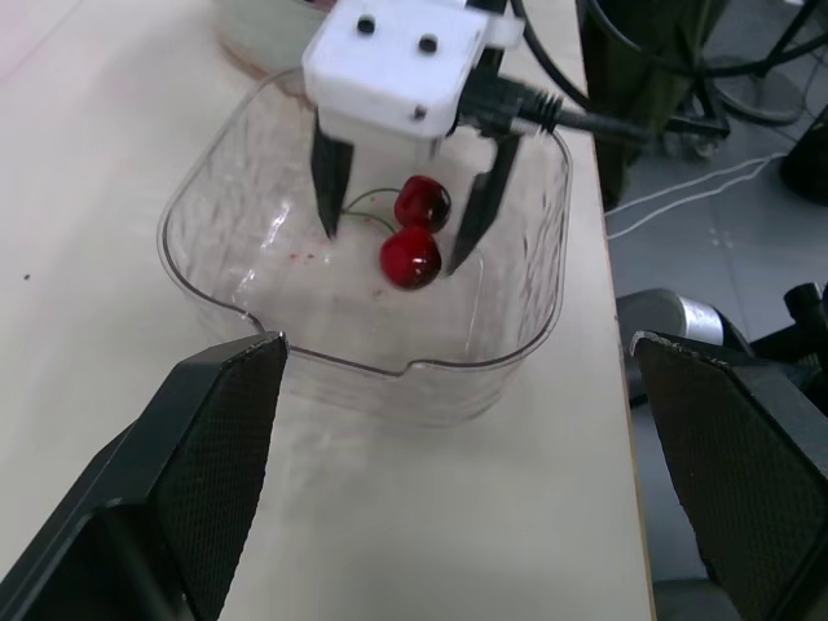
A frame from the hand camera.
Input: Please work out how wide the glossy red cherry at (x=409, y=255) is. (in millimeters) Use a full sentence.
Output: For the glossy red cherry at (x=409, y=255), the width is 29 millimeters.
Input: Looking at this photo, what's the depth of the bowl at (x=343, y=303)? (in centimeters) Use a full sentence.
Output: The camera is separated from the bowl at (x=343, y=303) by 25.9 centimeters.
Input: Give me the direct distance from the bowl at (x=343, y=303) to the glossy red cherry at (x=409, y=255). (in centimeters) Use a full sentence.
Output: The glossy red cherry at (x=409, y=255) lies at a distance from the bowl at (x=343, y=303) of about 4.2 centimeters.
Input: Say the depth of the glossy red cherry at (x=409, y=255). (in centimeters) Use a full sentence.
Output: The distance between the lens and the glossy red cherry at (x=409, y=255) is 25.0 centimeters.
